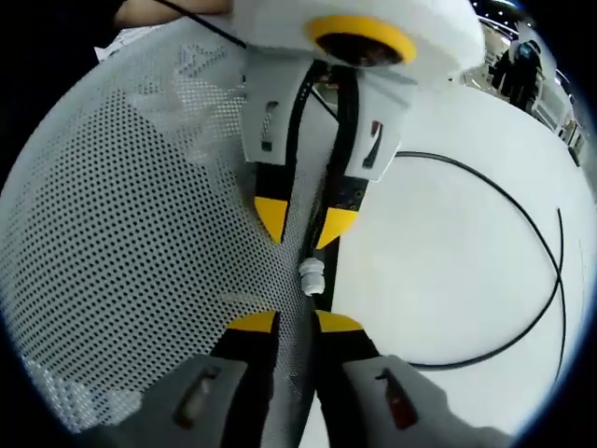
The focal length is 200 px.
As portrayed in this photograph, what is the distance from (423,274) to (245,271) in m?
0.149

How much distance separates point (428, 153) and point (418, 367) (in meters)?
0.243

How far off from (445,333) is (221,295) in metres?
0.182

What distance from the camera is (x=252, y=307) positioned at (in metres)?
0.124

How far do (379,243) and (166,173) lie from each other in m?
0.175

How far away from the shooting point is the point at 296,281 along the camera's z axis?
0.536 ft

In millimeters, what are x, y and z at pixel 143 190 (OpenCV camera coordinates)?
(-79, -19, 77)

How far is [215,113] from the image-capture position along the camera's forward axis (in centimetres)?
11.6

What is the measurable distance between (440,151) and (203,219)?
0.928ft

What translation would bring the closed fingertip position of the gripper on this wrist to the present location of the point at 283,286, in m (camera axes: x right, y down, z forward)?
(-0.016, -0.016, 0.024)

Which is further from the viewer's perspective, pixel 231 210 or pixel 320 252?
pixel 320 252

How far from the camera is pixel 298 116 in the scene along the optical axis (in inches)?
3.60

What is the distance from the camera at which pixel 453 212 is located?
0.164m

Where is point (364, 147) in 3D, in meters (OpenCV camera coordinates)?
(0.034, -0.041, 0.093)

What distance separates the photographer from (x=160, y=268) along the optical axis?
82 mm

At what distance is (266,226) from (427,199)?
17.0cm

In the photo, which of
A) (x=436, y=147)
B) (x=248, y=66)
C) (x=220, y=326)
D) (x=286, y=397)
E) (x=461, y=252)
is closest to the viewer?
(x=248, y=66)

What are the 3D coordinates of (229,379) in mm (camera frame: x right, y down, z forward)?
(-23, 51, 49)

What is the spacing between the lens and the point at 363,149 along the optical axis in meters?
0.093

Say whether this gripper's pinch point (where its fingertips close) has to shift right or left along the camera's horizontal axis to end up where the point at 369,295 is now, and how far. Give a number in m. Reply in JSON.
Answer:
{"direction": "right", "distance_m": 0.057}

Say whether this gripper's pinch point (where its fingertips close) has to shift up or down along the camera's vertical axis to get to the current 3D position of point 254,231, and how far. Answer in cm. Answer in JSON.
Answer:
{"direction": "up", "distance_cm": 5.8}

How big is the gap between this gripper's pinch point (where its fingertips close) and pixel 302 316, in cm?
3.7

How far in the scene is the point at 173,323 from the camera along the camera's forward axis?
0.080 metres

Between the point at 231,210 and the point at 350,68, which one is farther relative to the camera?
the point at 231,210

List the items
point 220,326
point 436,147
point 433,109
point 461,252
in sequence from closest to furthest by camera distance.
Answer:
1. point 220,326
2. point 461,252
3. point 436,147
4. point 433,109

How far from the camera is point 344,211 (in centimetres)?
12.0

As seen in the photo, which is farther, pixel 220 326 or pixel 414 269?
pixel 414 269
